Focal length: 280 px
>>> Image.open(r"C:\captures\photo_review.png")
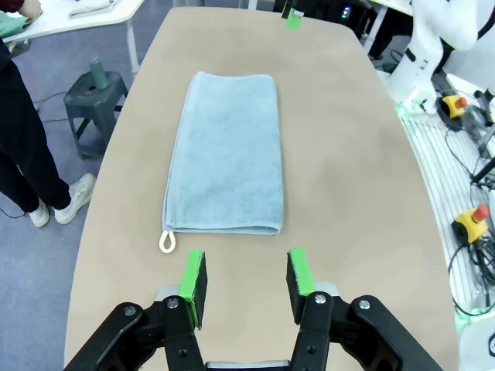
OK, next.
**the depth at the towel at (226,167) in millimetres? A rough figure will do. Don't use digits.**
four hundred forty-five millimetres

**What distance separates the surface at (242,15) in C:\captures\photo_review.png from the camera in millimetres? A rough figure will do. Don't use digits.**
seven hundred forty-one millimetres

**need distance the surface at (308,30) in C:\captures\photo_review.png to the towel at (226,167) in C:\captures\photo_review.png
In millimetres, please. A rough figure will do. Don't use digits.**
five hundred seventy-seven millimetres

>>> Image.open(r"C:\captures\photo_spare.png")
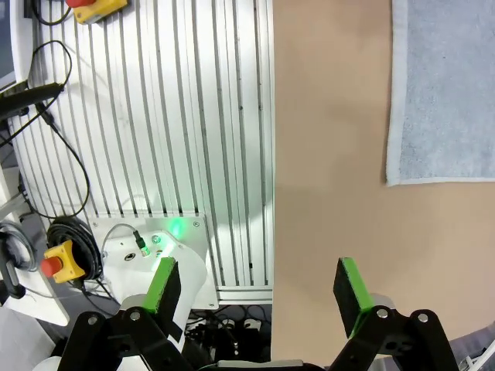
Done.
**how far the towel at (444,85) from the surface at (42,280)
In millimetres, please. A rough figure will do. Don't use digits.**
eight hundred sixty-seven millimetres

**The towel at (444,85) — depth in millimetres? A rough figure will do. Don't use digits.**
two hundred fifty millimetres

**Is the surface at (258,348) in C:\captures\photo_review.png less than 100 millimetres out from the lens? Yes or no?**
no

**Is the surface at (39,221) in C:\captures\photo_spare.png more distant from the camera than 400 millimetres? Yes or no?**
yes

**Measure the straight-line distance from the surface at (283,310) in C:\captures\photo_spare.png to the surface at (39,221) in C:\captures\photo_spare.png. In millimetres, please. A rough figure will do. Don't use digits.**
five hundred sixty-five millimetres

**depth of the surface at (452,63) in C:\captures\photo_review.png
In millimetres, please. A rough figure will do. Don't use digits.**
two thousand two hundred ninety-nine millimetres

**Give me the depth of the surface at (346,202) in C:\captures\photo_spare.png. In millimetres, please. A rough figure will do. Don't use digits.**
three hundred nineteen millimetres

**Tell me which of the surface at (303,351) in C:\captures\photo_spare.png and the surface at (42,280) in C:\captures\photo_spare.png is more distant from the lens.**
the surface at (42,280) in C:\captures\photo_spare.png

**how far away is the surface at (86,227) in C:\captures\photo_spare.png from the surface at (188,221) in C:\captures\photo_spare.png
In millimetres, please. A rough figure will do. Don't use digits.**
two hundred thirty-seven millimetres

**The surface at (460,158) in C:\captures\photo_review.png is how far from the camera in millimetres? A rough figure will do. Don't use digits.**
seven hundred forty-seven millimetres

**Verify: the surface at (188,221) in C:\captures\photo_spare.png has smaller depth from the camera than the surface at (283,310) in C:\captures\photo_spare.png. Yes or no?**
no

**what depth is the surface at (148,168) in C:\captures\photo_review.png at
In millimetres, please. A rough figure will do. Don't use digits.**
four hundred thirty-one millimetres

